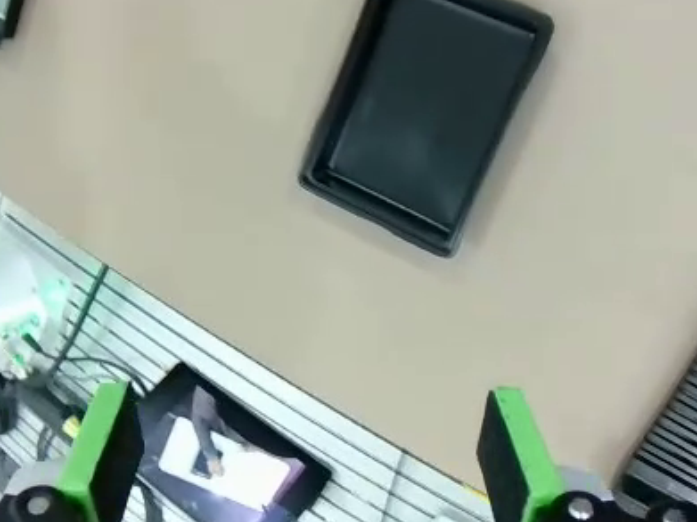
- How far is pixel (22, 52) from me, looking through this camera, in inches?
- 24.8 in
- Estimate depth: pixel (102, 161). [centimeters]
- 61.3 cm
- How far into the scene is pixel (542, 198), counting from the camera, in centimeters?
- 46.7 cm
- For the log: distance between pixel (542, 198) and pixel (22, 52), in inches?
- 22.6 in
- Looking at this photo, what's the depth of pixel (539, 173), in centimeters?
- 46.4 cm
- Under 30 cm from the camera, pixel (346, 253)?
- Nope
